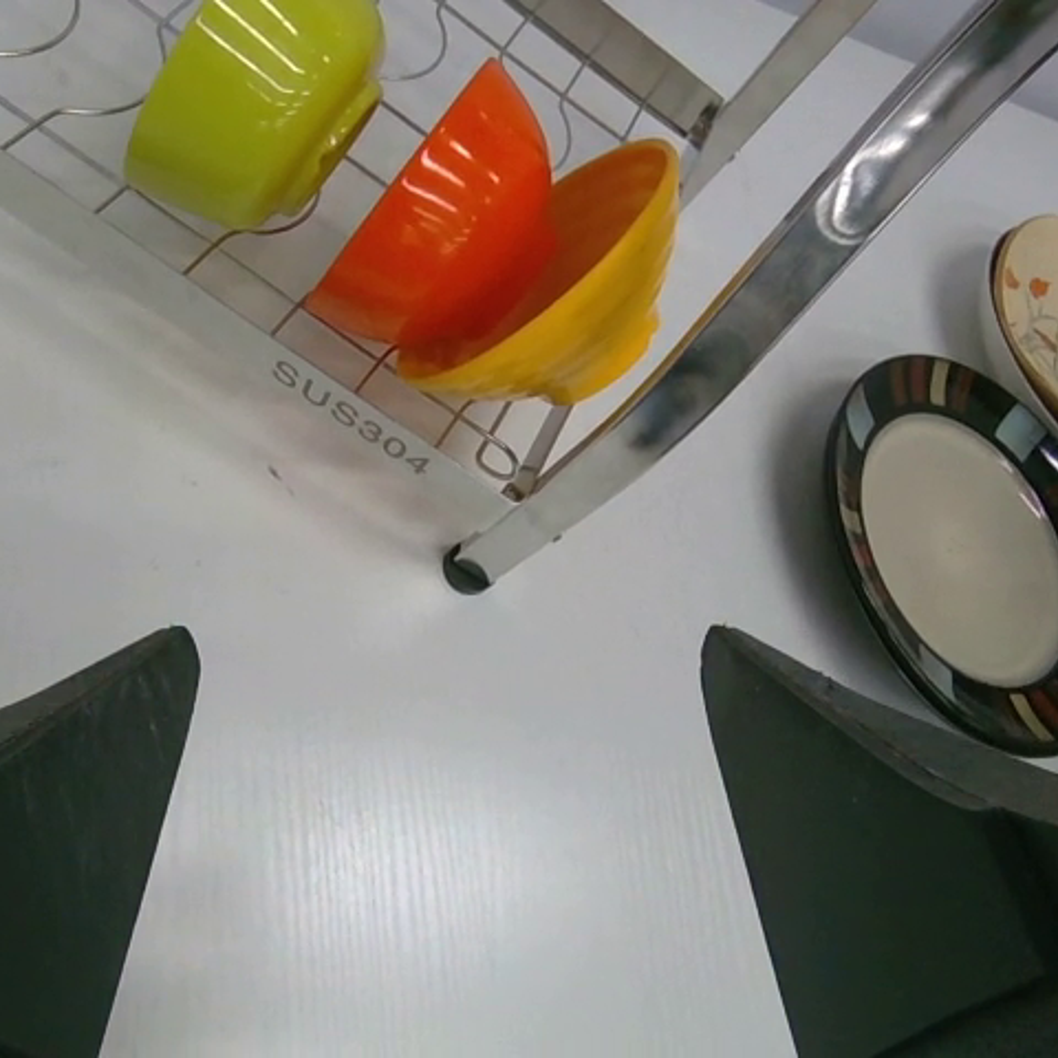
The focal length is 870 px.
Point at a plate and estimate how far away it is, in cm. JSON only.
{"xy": [981, 556], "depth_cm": 47.2}
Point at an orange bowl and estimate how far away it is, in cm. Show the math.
Location: (452, 243)
Opposite edges: (382, 340), (540, 128)
Apparent span = sqrt((540 - 382)^2 + (340 - 128)^2) = 264 px
Actual span: about 8.8 cm
Distance from the camera = focal length * actual span / apparent span = 870 * 8.8 / 264 = 29.0 cm
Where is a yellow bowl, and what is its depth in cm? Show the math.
Location: (585, 325)
Opposite edges: (480, 397), (678, 185)
Apparent span = sqrt((678 - 480)^2 + (397 - 185)^2) = 290 px
Actual span: about 9.1 cm
Distance from the camera = focal length * actual span / apparent span = 870 * 9.1 / 290 = 27.3 cm
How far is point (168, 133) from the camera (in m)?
0.270
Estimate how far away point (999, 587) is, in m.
0.468
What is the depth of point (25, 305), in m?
0.345
